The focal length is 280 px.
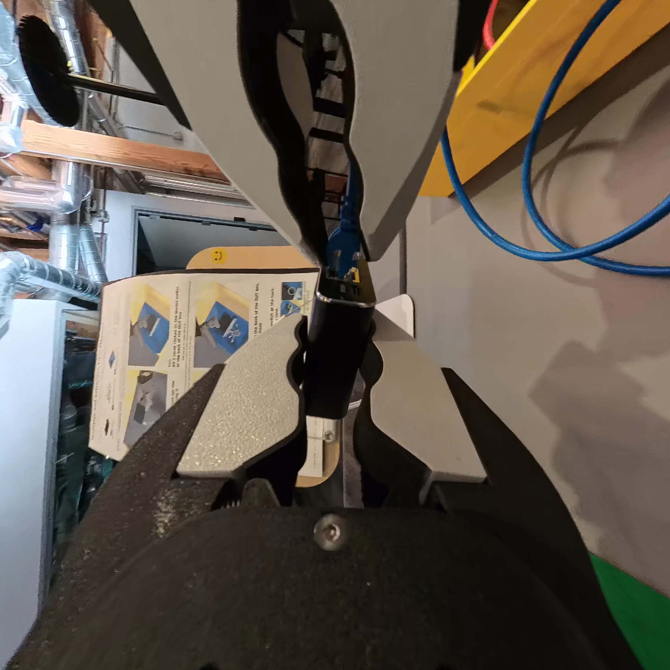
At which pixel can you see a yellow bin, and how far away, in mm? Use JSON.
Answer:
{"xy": [525, 90], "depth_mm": 214}

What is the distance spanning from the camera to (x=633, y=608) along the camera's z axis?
0.179 meters

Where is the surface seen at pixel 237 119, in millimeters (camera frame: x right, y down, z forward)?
(-25, -55, 72)

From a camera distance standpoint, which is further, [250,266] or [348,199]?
[250,266]

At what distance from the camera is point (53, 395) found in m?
2.205

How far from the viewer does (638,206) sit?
0.621ft

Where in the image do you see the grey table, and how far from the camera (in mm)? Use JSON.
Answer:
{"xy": [544, 326], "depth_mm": 247}

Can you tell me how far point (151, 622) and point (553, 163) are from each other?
0.352m

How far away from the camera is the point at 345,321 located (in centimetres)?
9.6

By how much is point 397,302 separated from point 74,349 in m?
4.186

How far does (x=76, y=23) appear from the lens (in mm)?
3497

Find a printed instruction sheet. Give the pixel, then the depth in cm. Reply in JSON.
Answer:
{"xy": [181, 344], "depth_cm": 41.2}

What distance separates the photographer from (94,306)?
3108 mm

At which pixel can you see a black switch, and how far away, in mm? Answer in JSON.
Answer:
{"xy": [333, 362], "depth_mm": 106}

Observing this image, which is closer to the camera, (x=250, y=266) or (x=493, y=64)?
(x=493, y=64)

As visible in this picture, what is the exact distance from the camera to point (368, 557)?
0.046 meters

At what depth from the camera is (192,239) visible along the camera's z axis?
162.22 inches

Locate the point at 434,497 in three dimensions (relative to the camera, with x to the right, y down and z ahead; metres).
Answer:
(0.022, 0.035, 0.061)

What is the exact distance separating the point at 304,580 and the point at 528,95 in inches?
12.78

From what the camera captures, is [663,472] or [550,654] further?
[663,472]

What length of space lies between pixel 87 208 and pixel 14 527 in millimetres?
2981

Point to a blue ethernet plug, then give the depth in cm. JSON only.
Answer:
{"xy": [342, 250], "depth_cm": 10.3}
